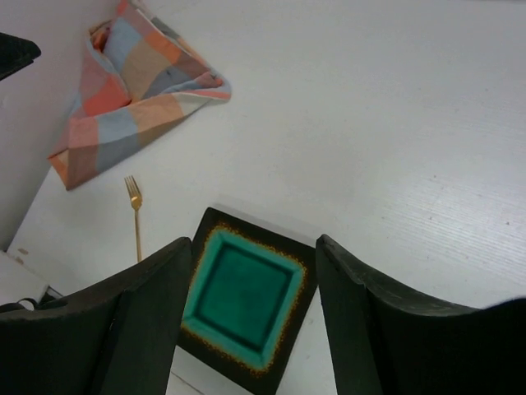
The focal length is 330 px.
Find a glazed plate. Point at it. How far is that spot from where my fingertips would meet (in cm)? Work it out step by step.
Where the fingertips would meet: at (253, 242), depth ≈ 14.9 cm
Glazed plate: at (252, 287), depth ≈ 47.3 cm
Ahead = object depth - fingertip depth = 47.3 - 14.9 = 32.4 cm
Right of the fingertips ≈ -1.2 cm
Down from the fingertips ≈ 10.8 cm
Distance = √(ahead² + right² + down²) = √(32.4² + (-1.2)² + 10.8²) = 34.2 cm
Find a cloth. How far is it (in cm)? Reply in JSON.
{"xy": [145, 80], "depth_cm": 64.6}
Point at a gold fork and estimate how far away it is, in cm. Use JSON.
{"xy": [136, 197], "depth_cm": 59.1}
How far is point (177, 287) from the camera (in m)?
0.12
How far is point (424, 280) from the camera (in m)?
0.41
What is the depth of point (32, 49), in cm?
30.0
